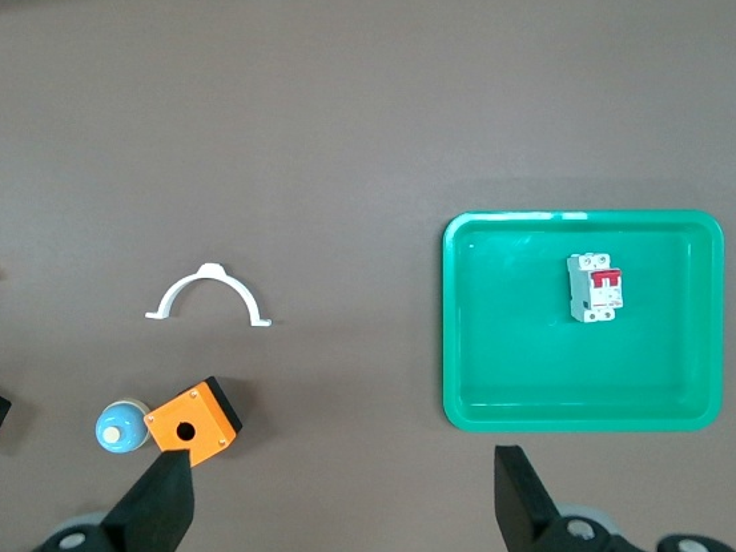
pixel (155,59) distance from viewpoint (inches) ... 25.0
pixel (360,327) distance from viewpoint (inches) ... 25.2
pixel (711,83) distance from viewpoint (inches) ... 24.1
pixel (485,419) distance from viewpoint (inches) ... 24.3
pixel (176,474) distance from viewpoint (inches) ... 5.5
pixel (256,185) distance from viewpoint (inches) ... 25.1
